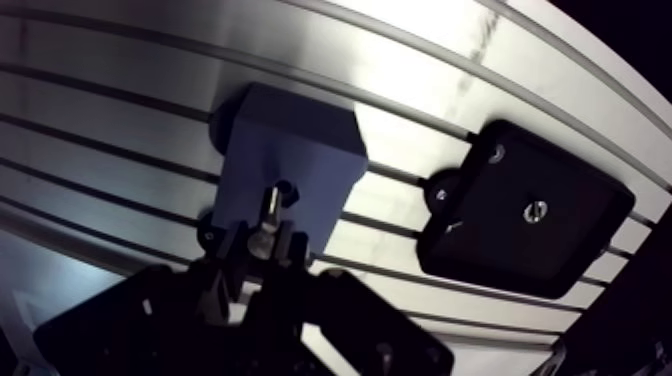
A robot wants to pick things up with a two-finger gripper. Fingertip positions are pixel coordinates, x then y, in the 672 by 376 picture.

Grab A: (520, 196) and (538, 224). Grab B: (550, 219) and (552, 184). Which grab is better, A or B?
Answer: A

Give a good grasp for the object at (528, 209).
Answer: [[532, 224], [535, 188]]

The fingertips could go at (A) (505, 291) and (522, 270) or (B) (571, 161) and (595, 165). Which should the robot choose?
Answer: A

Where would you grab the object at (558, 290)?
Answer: [[571, 175], [595, 151]]

